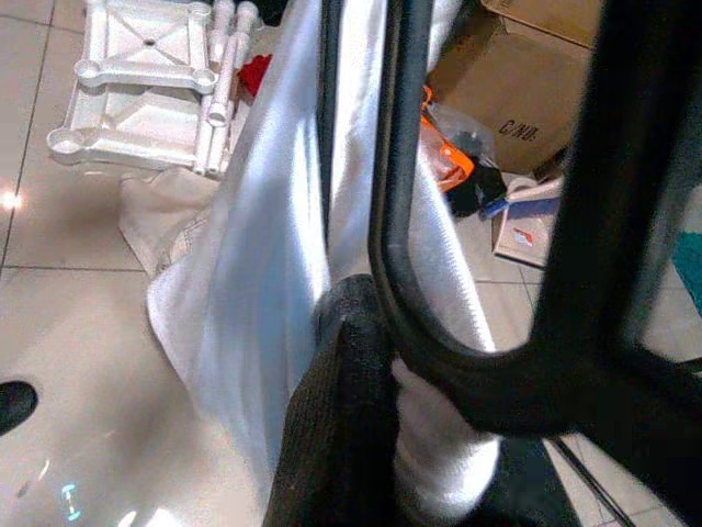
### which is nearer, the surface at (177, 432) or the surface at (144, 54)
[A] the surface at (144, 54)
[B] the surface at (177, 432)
B

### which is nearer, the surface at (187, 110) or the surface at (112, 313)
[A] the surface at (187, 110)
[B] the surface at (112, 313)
B

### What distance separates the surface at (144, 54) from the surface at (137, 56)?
0.6 in

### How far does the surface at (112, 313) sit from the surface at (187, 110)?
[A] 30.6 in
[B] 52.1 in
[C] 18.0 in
C

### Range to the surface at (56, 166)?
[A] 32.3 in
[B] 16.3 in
A

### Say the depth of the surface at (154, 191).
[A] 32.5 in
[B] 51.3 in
A

